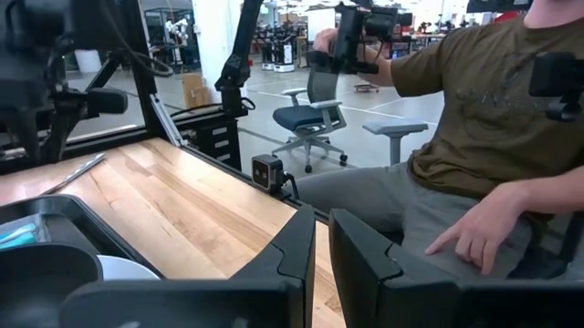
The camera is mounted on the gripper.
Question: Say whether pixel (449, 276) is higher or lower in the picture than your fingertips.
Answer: Lower.

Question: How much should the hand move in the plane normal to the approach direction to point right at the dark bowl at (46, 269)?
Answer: 211 mm to the left, 103 mm down.

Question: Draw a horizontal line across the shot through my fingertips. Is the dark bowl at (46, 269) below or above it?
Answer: Below.

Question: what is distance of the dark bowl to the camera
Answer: 236 mm.

